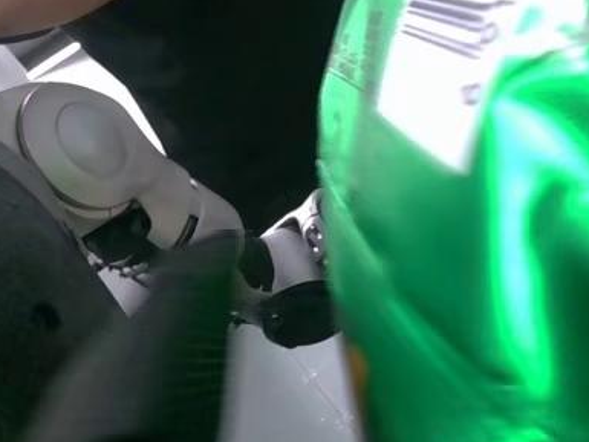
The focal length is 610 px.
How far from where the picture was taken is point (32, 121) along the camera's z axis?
0.956 ft

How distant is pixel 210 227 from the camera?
1.303ft

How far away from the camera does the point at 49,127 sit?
0.291 metres

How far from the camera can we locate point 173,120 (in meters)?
0.886

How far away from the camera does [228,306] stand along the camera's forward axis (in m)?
0.088

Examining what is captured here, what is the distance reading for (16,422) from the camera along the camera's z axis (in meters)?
0.198

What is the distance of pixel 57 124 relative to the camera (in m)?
0.295

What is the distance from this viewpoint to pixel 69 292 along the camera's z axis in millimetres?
243

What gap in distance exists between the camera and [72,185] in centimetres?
31.8
